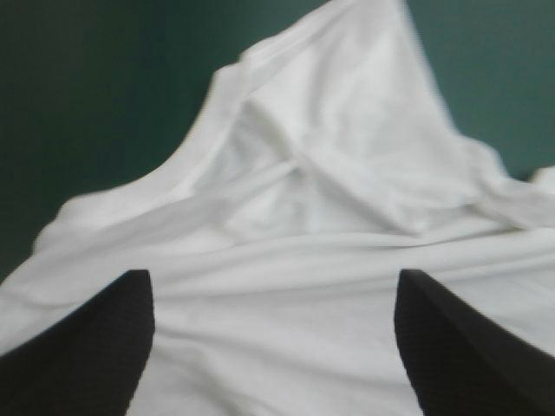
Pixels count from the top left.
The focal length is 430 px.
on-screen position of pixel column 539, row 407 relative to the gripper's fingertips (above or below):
below
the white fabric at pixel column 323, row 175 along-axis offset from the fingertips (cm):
21.9
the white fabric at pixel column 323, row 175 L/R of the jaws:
right
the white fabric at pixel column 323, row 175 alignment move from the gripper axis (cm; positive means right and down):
3.9, 4.0
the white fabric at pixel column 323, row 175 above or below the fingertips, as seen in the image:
above
